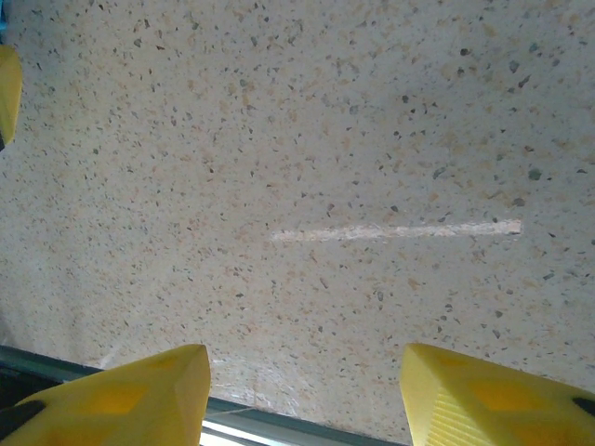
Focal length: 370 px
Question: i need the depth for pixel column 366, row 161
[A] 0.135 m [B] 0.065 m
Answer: [A] 0.135 m

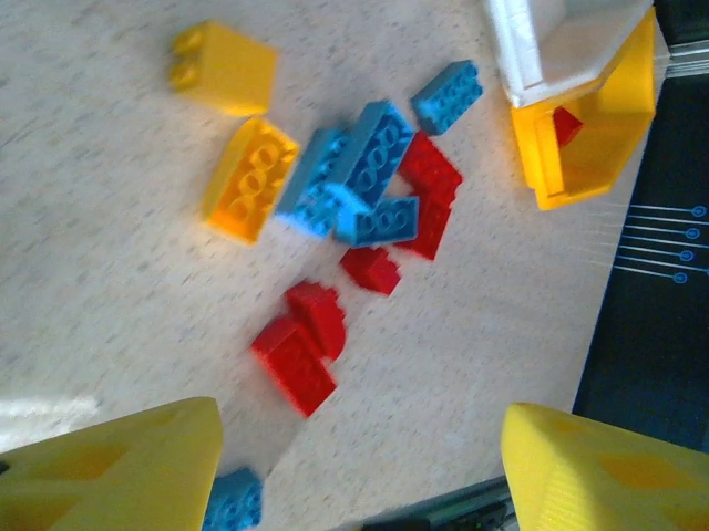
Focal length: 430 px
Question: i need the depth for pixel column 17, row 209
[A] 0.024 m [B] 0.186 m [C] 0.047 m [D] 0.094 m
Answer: [B] 0.186 m

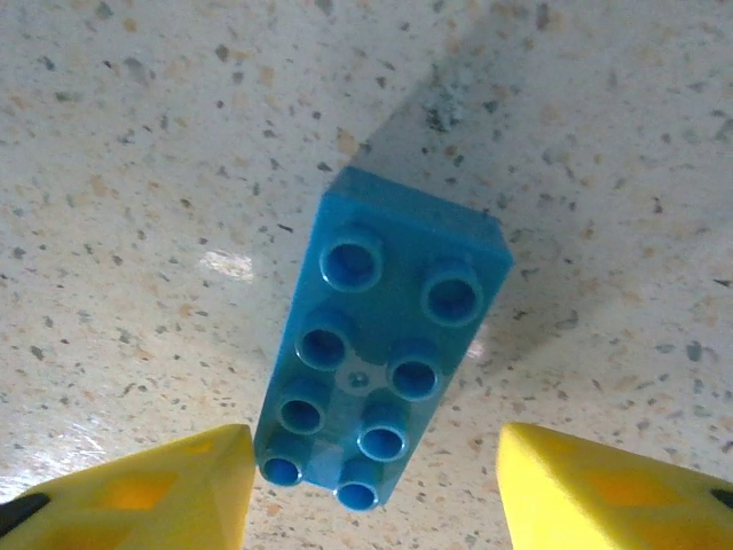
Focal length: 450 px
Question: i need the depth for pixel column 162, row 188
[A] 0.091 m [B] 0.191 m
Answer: [A] 0.091 m

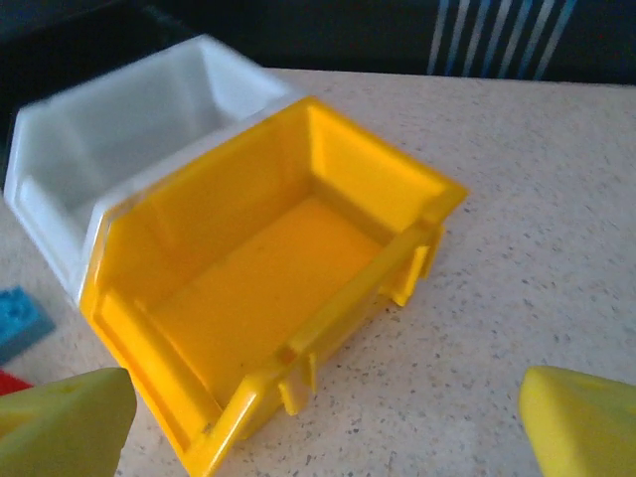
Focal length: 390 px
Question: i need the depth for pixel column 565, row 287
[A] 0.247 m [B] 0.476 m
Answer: [A] 0.247 m

